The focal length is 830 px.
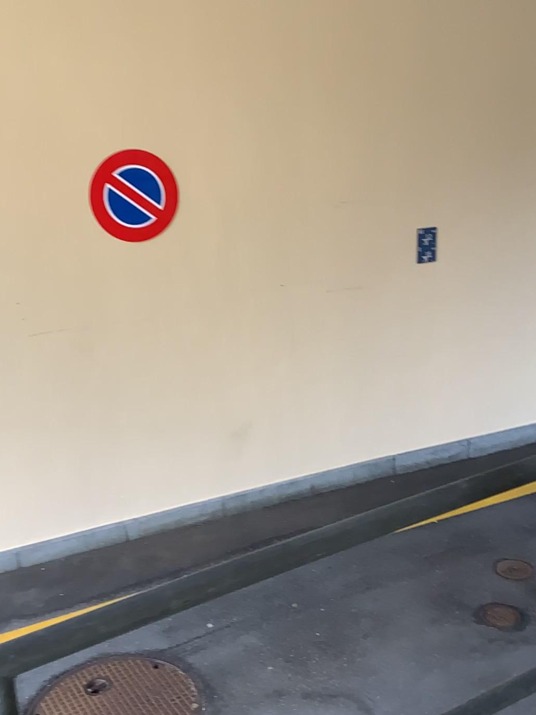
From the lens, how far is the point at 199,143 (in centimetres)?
464

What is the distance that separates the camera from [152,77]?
444 centimetres

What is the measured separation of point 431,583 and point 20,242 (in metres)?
2.81

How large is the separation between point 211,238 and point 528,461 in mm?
3584

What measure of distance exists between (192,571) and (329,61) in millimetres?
4236

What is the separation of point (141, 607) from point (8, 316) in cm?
363

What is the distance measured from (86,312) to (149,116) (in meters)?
1.12

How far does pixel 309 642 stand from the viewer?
13.0 ft

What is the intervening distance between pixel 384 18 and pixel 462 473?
420 cm

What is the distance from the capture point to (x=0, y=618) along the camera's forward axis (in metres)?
4.35

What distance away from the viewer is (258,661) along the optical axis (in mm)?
3855

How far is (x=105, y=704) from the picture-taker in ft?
11.9

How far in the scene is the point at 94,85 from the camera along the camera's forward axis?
14.2 feet

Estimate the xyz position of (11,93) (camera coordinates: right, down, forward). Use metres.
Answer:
(-1.29, -1.33, 4.17)

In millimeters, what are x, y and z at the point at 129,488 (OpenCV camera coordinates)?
(-831, 789, 4986)

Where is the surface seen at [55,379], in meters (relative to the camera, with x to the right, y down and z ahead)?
(-1.19, 0.12, 4.64)

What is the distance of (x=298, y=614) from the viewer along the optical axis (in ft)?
13.7

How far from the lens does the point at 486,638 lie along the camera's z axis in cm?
390
